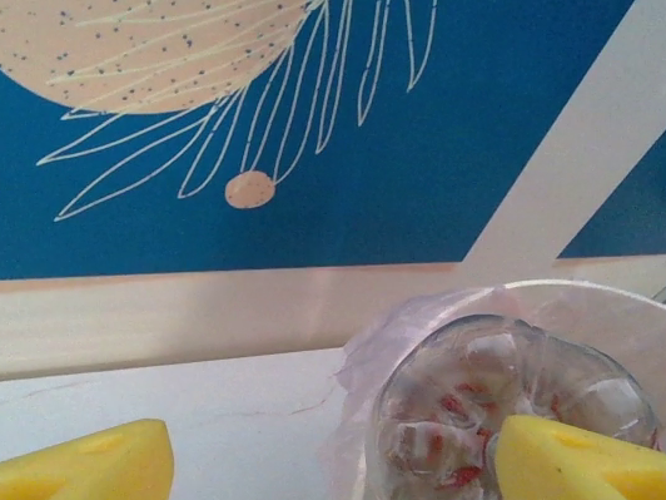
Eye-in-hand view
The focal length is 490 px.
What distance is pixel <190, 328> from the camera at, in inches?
17.9in.

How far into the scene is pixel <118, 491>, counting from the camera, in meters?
0.072m.

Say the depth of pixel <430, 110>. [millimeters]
342mm.

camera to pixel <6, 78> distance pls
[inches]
9.9in.

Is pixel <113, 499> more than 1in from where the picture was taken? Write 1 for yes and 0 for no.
1

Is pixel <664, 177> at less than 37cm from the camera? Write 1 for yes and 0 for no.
0

